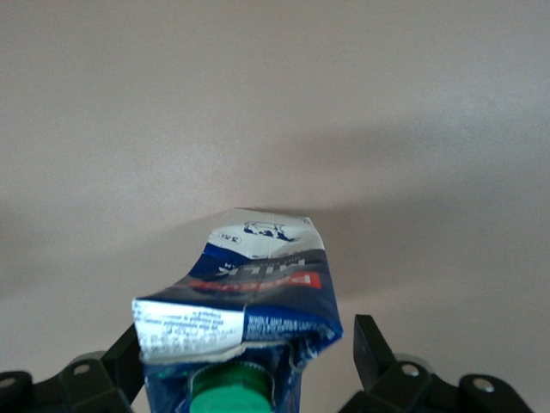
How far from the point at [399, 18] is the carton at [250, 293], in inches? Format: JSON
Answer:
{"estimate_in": 10.3}
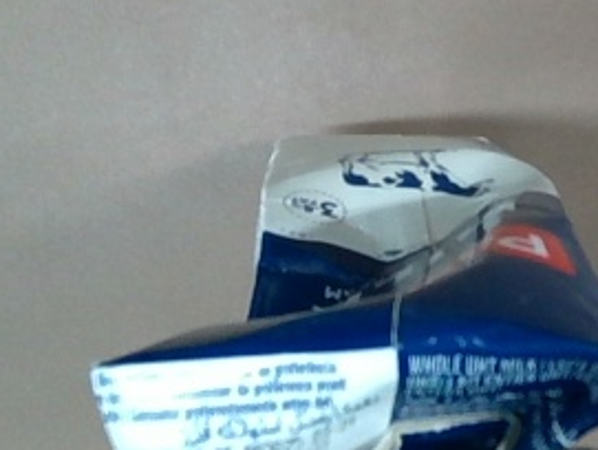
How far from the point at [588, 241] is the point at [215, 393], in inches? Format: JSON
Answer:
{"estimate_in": 9.3}
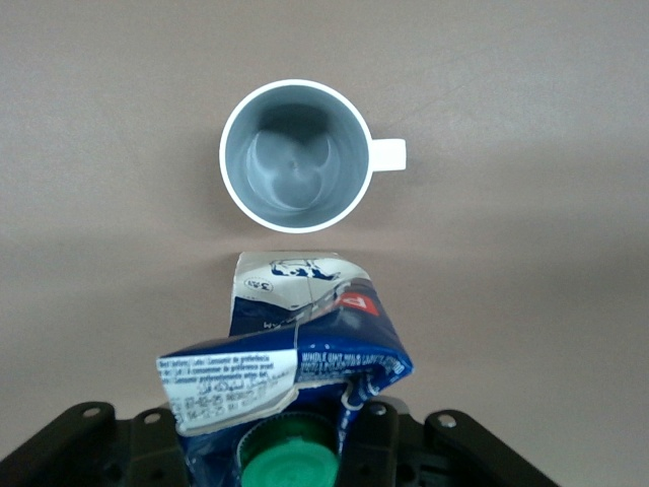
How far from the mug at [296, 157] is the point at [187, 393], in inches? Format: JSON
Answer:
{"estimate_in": 8.7}
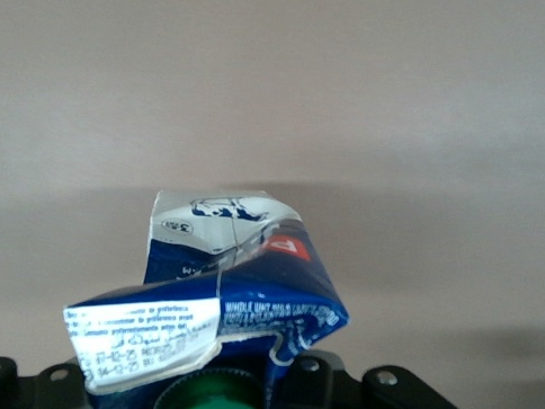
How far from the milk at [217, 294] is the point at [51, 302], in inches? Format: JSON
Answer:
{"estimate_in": 14.4}
